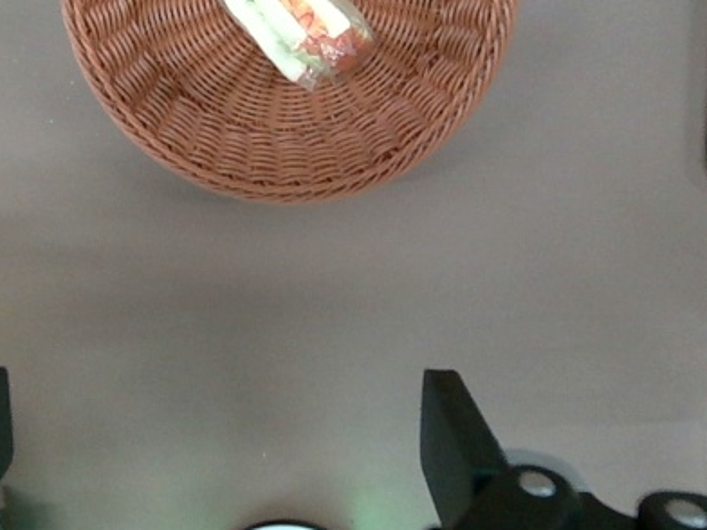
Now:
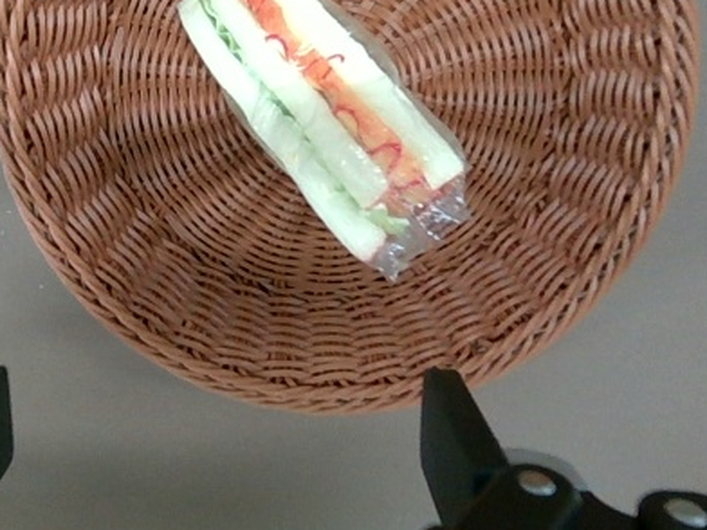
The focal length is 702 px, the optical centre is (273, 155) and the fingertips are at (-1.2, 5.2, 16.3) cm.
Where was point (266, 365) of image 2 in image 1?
[250, 173]
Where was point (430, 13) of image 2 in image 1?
out of view
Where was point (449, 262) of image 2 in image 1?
[374, 104]
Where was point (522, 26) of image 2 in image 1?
out of view
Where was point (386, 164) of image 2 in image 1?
[306, 25]
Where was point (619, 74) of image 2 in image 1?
out of view
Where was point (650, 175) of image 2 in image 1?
[491, 36]
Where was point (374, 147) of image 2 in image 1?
[299, 16]
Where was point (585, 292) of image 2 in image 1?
[454, 116]
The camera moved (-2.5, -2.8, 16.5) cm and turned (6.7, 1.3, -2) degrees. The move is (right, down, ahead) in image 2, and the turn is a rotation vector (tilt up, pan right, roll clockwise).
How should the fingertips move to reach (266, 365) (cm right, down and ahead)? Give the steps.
In image 1: (250, 173)
Lens distortion: small
With the camera's turn undone = (250, 173) rotated by (-6.7, -1.3, 2) degrees = (232, 255)
Shift in y = 255 - 365 = -110 px
Pixels from centre = 255 - 155 = 100 px
Depth = (focal length × move down - pixels from centre × move ahead) / shift = (702 × (-2.8) - 100 × 16.5) / (-110) = (-1965.6 - 1650) / (-110) = -3615.6 / (-110) = 32.9 cm
Right of the camera = (x - centre x) × depth / focal length = (266 - 273) × 32.9 / 702 = -0.3 cm
Down from the camera = (y - centre y) × depth / focal length = (365 - 155) × 32.9 / 702 = 9.8 cm
Offset = (right, down, depth) - fingertips = (-0.3, 9.8, 32.9) - (-1.2, 5.2, 16.3) = (0.9, 4.6, 16.6) cm
Between the fingers? no
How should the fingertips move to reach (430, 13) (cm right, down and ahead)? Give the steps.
In image 1: out of view, so can't triangulate
Depth by eye ≈ 31.2 cm
Right of the camera = (x - centre x) × depth / focal length = (430 - 273) × 31.2 / 702 = 7.0 cm
Down from the camera = (y - centre y) × depth / focal length = (13 - 155) × 31.2 / 702 = -6.3 cm
Offset = (right, down, depth) - fingertips = (7.0, -6.3, 31.2) - (-1.2, 5.2, 16.3) = (8.2, -11.5, 14.9) cm
Between the fingers? no
